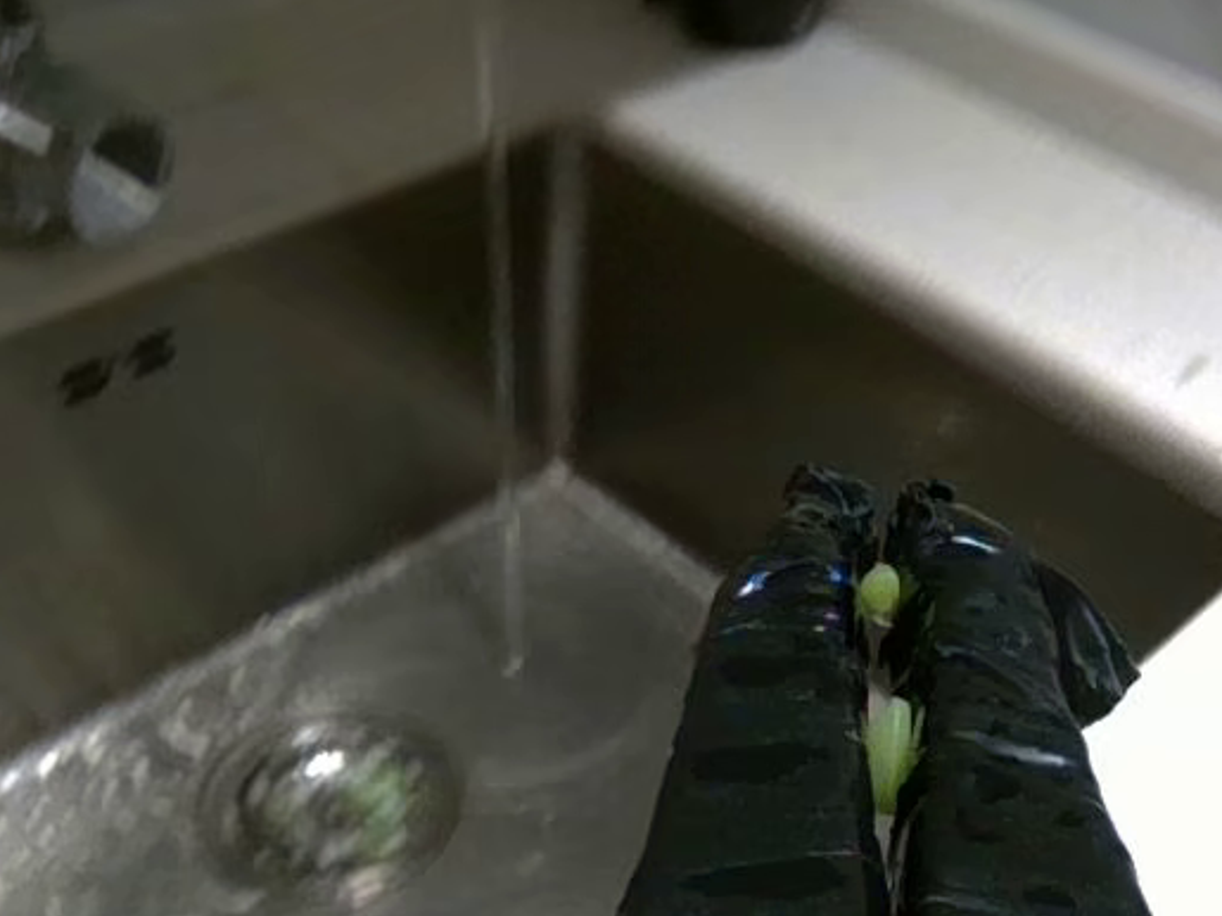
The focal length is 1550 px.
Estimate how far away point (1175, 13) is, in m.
0.695
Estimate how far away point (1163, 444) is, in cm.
60.2
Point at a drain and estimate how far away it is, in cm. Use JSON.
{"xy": [335, 789], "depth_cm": 72.1}
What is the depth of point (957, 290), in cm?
64.3
